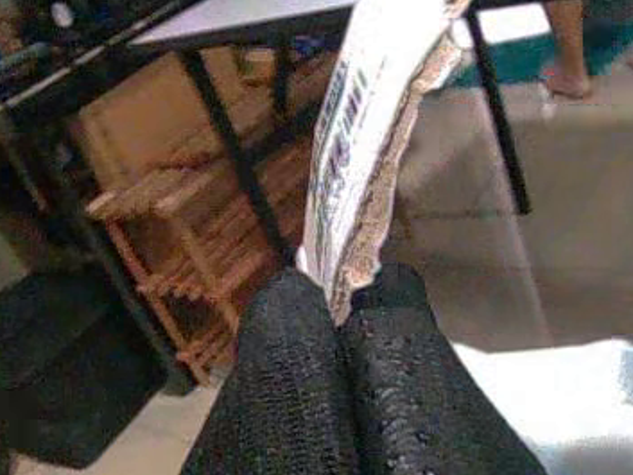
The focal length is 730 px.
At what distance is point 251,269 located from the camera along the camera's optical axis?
1215 millimetres

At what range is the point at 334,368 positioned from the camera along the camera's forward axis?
71 mm

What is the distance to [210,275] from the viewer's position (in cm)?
114.4

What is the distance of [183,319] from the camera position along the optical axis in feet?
4.49

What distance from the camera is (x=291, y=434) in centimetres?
6.4

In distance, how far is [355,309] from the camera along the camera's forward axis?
0.08 m

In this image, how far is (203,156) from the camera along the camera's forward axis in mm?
1233

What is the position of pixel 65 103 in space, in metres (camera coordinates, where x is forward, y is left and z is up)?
(1.167, 0.407, 0.218)

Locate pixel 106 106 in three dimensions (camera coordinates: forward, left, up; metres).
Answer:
(1.248, 0.363, 0.226)

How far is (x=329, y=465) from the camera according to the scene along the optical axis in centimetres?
6.1

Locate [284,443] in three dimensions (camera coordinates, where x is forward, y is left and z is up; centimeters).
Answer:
(6.3, 0.3, -1.8)

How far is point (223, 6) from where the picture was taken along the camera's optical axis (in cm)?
99.5
